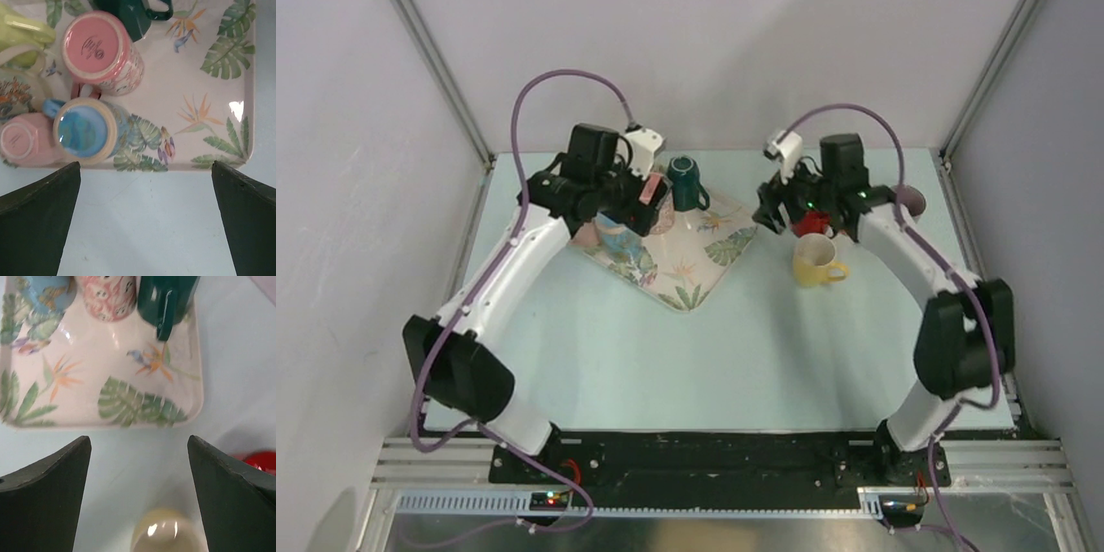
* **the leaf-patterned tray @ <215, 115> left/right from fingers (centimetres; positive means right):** +11.2
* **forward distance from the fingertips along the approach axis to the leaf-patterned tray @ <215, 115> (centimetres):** 18.1
